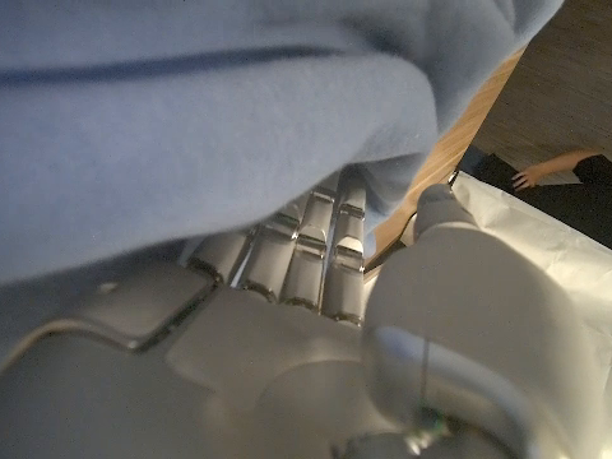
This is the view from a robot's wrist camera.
Give me the range from the camera to the point at <532, 251>. (in cm) Answer in a sentence. -> The point at <532, 251> sits about 59.4 centimeters away.
Tell me how far into the scene the point at <603, 103> sits, measured from the camera. (in cm) Tell me briefly. -> 111.5 centimeters.
Is the point at <590, 55> nearer the camera than the point at <508, 109> is? -> yes
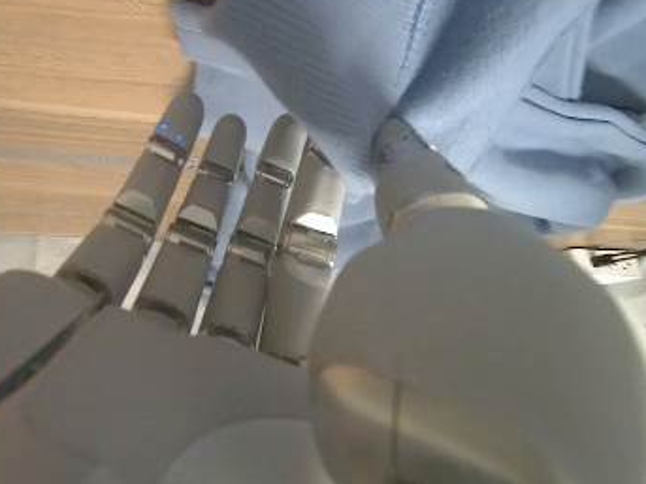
Give me the range from the camera to the point at <240, 89>. (in cm) Answer in a sentence. -> The point at <240, 89> sits about 26.7 centimeters away.
Tell me how far into the scene the point at <87, 172> sits, measured from the camera. (in cm) Tell me briefly. -> 39.4 centimeters.
Is the point at <55, 31> nearer the camera than the point at <151, 106> is? -> yes
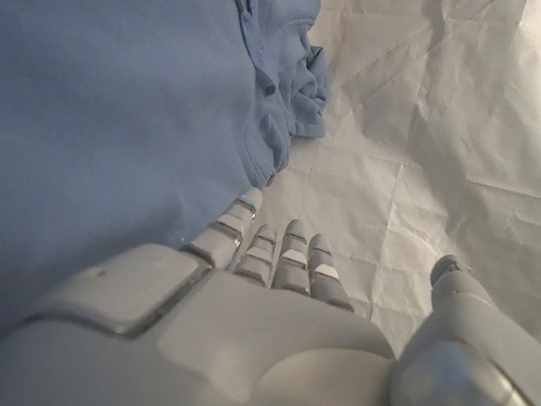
Give me the range from the camera to the point at <511, 175>. (in cm) Answer in a sentence. -> The point at <511, 175> sits about 43.6 centimeters away.
Tell me how far into the scene the point at <471, 248> sits, measured from the camera. (in cm) Tell me briefly. -> 47.8 centimeters.
Is the point at <125, 48> nearer the camera than the point at <431, 202> is? -> yes
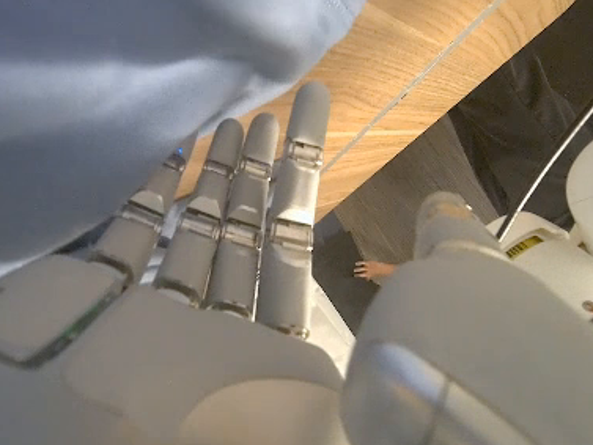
Give me the range from the camera to the point at <436, 184>. (in cm) Answer in a sentence. -> The point at <436, 184> sits about 161.1 centimeters away.
Tell me how far into the scene the point at <416, 101> sits, measured from the camera. (in cm) Tell me briefly. -> 44.3 centimeters.
Is the point at <384, 266> nearer the camera than the point at <592, 69> is? -> no
